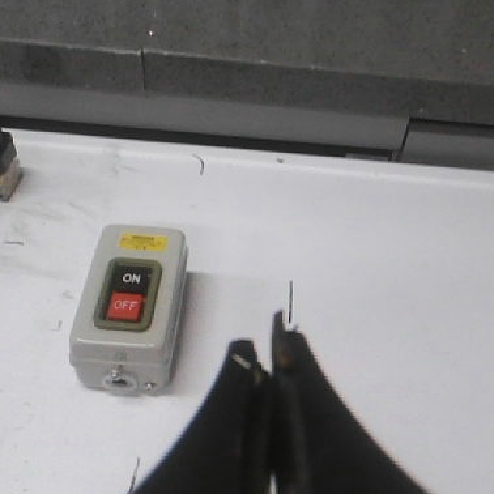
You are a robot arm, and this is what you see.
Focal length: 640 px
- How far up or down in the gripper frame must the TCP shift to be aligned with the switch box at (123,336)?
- The gripper should go 123 millimeters down.
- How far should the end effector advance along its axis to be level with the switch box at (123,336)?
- Approximately 218 millimeters.
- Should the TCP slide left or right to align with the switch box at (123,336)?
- For the switch box at (123,336), it's left.
